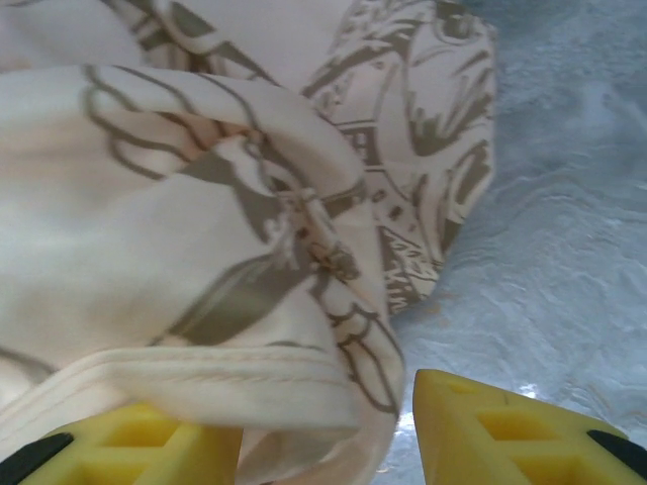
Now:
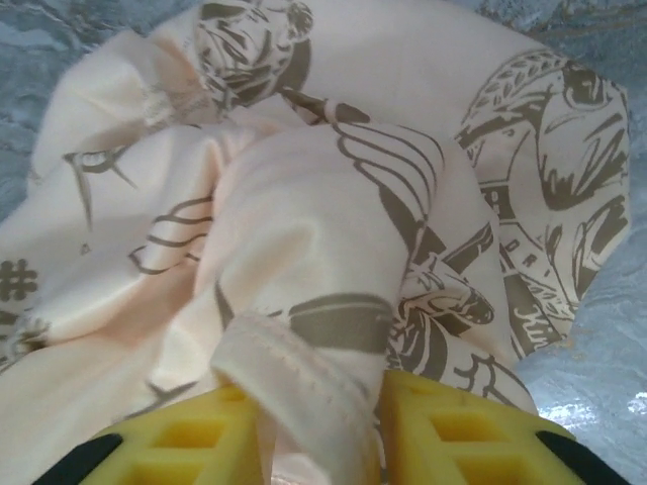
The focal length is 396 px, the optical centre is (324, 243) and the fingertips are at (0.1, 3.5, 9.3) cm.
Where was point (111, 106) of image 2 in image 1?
out of view
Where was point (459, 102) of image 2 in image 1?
[326, 27]
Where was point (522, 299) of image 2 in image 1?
[381, 252]
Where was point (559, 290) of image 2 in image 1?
[424, 247]
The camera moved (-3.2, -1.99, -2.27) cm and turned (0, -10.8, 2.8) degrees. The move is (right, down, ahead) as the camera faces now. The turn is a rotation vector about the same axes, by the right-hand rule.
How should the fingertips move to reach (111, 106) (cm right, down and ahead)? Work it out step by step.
Same point in image 1: out of view, so can't triangulate
Estimated depth: about 18.1 cm
Right of the camera: about -9.9 cm
Down from the camera: about -6.3 cm
Offset = (right, down, depth) - fingertips = (-9.9, -6.3, 18.1) - (0.1, 3.5, 9.3) = (-10.0, -9.8, 8.8) cm
Between the fingers? no
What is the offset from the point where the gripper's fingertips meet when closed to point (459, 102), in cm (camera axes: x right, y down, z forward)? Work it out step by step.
Same point in image 1: (326, 27)
Lens distortion: small
With the camera's turn undone = (326, 27) rotated by (0, 10.8, -2.8) degrees = (391, 22)
Disparity in y = 22 - 102 = -80 px
Pixels from centre = 22 - 243 = -221 px
Depth = (focal length * move down - pixels from centre * move ahead) / disparity = (396 * (-1.99) - (-221) * (-2.27)) / (-80) = (-788.04 - 501.67) / (-80) = -1289.71 / (-80) = 16.1 cm
Right of the camera = (x - centre x) * depth / focal length = (459 - 324) * 16.1 / 396 = 5.5 cm
Down from the camera = (y - centre y) * depth / focal length = (102 - 243) * 16.1 / 396 = -5.7 cm
Offset = (right, down, depth) - fingertips = (5.5, -5.7, 16.1) - (0.1, 3.5, 9.3) = (5.4, -9.2, 6.8) cm
Between the fingers? no
